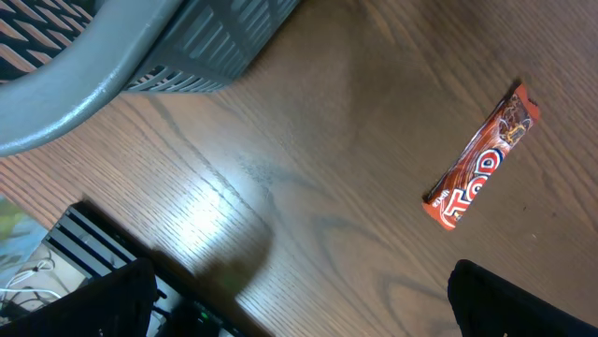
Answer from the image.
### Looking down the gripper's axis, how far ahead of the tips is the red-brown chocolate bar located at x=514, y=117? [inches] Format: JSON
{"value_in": 10.5}

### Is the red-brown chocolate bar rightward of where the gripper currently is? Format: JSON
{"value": true}

